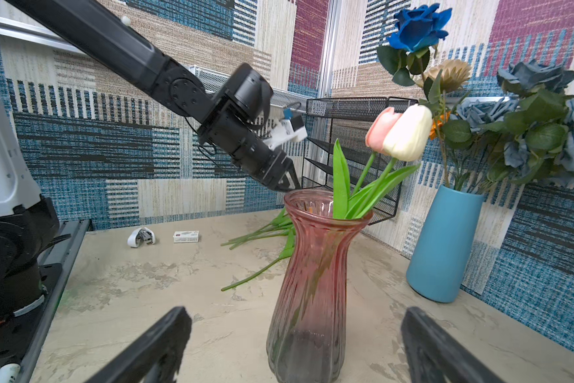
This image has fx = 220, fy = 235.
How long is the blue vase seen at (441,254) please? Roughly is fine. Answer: From one end to the other, the blue vase seen at (441,254) is roughly 21 cm.
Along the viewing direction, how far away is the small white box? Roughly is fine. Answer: In camera coordinates, the small white box has a depth of 56 cm.
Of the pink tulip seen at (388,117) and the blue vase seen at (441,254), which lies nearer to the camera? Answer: Between the pink tulip seen at (388,117) and the blue vase seen at (441,254), the one closer to the camera is the pink tulip.
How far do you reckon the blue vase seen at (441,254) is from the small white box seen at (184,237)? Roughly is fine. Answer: distance from the blue vase seen at (441,254) to the small white box seen at (184,237) is roughly 58 cm
